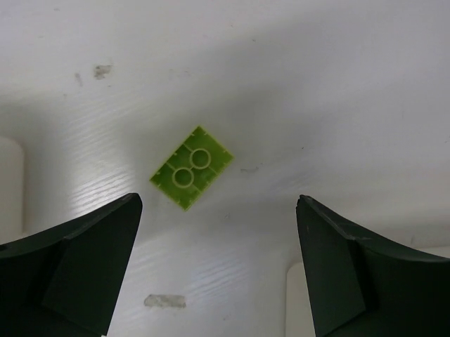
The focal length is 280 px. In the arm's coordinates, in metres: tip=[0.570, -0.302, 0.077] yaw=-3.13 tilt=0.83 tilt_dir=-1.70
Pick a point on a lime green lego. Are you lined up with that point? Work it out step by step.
Lime green lego: pixel (200, 158)
Where the gripper would land if lowered straight down: (206, 189)
Gap right in the image ≈ -0.006 m
Gap up in the image ≈ 0.023 m
Image right, in the arm's axes = (cos(yaw), sin(yaw)) = (cos(-3.13), sin(-3.13)) = (-1.000, -0.012)
Image up, in the arm's axes = (-sin(yaw), cos(yaw)) = (0.012, -1.000)
Move = gap right × image right + gap up × image up = -0.006 × (-1.000, -0.012) + 0.023 × (0.012, -1.000) = (0.006, -0.023) m
New position = tip + move = (0.570, -0.302) + (0.006, -0.023) = (0.576, -0.325) m
Distance to move = √(0.006² + (-0.023)²) = 0.024 m
Lined up (within 0.02 m)? 0.024 ≥ 0.02, so no
